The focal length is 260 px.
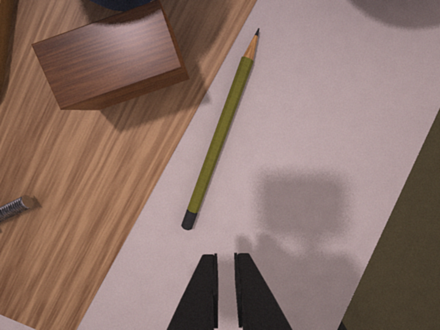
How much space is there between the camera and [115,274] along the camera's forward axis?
204 mm

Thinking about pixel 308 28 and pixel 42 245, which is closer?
pixel 308 28

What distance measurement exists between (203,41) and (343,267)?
0.200m

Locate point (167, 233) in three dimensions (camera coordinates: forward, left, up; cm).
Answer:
(19.9, 4.0, -5.1)

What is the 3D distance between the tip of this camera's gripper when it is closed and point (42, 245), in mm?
154

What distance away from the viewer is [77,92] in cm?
13.1

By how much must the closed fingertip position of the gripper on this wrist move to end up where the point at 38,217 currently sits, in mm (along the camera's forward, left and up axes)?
(68, 135, 10)

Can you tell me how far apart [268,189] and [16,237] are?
0.624ft

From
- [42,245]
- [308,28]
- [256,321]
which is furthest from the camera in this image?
[42,245]

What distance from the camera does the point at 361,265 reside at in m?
0.210

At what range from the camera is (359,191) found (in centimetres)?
19.8

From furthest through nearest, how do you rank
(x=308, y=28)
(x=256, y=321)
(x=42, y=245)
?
1. (x=42, y=245)
2. (x=308, y=28)
3. (x=256, y=321)

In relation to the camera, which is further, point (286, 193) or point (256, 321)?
point (286, 193)

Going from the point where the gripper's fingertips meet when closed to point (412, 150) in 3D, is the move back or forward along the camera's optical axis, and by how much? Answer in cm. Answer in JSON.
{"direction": "forward", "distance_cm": 6.9}

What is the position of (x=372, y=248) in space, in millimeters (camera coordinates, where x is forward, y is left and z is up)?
(207, -120, -66)

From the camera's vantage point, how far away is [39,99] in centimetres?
17.6

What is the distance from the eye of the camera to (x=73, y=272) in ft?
0.661

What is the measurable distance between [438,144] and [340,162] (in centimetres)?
129.4

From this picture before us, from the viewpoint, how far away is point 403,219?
1217 mm

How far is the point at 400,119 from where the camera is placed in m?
0.188

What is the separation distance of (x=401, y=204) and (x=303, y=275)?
4.113 ft

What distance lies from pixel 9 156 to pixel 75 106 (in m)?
0.086

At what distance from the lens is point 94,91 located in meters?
0.131

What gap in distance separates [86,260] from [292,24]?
0.736 feet

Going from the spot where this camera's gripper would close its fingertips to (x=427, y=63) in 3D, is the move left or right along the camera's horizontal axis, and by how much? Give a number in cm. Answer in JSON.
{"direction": "right", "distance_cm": 14.0}

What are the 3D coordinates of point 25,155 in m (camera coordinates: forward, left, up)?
(0.183, 0.135, 0.007)
